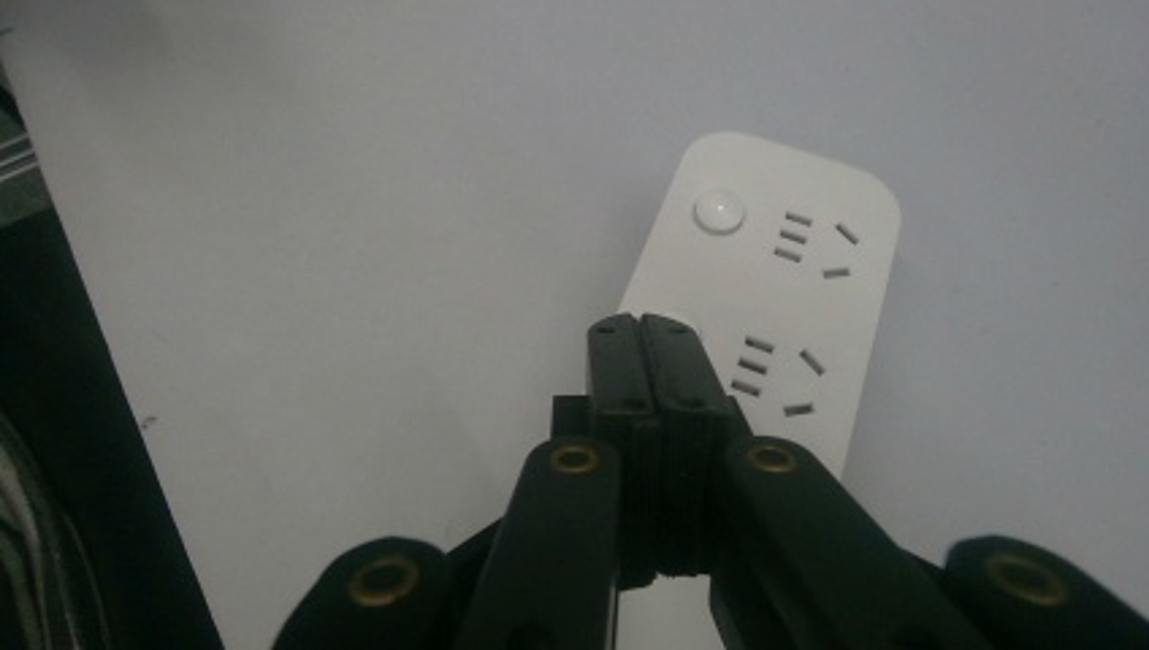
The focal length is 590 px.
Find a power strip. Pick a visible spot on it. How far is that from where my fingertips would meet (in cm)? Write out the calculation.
Where the fingertips would meet: pixel (619, 370), depth ≈ 11.2 cm
Power strip: pixel (768, 253), depth ≈ 16.4 cm
Forward = object depth - fingertip depth = 16.4 - 11.2 = 5.2 cm
Right of the fingertips ≈ 4.6 cm
Down from the fingertips ≈ -2.9 cm
Distance = √(forward² + right² + down²) = √(5.2² + 4.6² + (-2.9)²) = 7.5 cm
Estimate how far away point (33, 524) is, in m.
0.218
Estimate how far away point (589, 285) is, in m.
0.197
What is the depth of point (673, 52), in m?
0.236
